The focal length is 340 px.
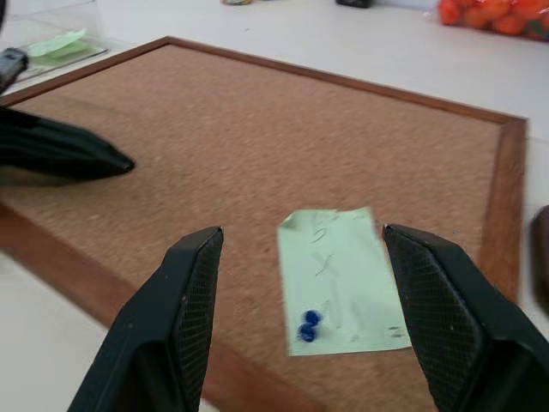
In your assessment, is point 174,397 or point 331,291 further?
point 331,291

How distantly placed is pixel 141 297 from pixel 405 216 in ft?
0.534

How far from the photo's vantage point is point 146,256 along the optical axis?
0.168 m

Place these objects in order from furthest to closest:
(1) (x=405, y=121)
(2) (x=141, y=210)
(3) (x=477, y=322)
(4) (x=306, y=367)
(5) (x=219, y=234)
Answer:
(1) (x=405, y=121) > (2) (x=141, y=210) > (4) (x=306, y=367) > (5) (x=219, y=234) > (3) (x=477, y=322)

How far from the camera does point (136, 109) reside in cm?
28.3

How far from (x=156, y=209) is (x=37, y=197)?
74 mm

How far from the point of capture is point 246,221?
187 mm

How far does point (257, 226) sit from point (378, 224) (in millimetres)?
67

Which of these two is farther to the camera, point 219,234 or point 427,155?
point 427,155

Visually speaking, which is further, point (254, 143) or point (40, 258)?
point (254, 143)

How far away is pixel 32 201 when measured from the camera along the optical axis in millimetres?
197

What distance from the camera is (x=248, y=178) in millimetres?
216

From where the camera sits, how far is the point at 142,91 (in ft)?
1.016

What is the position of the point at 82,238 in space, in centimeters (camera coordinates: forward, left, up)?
(17.6, 9.8, -1.7)

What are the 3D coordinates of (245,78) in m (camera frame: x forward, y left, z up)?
(0.334, 0.023, 0.126)

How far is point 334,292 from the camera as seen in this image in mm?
154

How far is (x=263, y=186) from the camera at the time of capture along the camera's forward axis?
209 millimetres

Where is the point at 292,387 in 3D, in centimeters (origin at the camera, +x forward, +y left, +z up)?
(12.4, -0.9, -6.7)

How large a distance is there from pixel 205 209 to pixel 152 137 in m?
0.091

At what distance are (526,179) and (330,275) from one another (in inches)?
6.96

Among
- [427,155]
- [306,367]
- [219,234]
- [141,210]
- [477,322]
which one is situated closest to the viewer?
[477,322]

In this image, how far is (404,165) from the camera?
229mm

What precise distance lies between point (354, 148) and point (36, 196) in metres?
0.208
